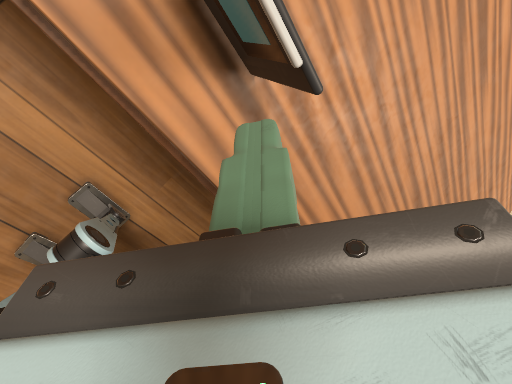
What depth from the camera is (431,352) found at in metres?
0.042

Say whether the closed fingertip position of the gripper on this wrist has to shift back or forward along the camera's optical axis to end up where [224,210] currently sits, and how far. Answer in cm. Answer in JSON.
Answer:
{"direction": "back", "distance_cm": 5.4}

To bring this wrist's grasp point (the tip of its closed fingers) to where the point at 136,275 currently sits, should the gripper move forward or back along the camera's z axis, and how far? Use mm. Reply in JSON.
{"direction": "back", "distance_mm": 83}

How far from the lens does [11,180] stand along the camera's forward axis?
0.888 metres

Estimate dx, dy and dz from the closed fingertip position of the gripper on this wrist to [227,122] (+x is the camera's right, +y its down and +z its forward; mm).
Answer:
(-39, -62, 232)

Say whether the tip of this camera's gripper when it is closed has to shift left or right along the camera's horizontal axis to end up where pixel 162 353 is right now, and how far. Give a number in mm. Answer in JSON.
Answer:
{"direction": "left", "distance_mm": 18}

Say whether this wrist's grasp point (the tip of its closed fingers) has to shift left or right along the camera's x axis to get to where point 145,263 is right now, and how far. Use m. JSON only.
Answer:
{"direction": "left", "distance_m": 0.028}

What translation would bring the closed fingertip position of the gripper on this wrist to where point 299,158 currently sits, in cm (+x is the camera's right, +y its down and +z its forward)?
(6.7, -2.6, 32.0)

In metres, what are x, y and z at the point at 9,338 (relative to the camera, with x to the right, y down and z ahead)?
(-0.052, 0.031, 0.063)

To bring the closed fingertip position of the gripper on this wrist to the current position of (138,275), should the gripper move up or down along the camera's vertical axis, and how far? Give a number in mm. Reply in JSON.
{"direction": "down", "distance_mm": 46}

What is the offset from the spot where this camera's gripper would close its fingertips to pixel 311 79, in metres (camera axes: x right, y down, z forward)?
(0.044, -0.066, 0.095)

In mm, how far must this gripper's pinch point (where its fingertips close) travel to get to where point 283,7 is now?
120

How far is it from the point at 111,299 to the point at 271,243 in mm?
36

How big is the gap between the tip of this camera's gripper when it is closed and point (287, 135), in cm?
30.0

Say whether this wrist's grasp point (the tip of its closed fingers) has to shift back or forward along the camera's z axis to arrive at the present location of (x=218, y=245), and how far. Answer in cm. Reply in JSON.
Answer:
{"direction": "back", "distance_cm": 8.2}

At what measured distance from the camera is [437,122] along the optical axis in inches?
25.67

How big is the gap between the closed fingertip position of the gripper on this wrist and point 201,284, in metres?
0.101

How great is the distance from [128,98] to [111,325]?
0.301 metres

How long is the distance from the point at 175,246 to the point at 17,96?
3.391 ft

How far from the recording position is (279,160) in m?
0.112
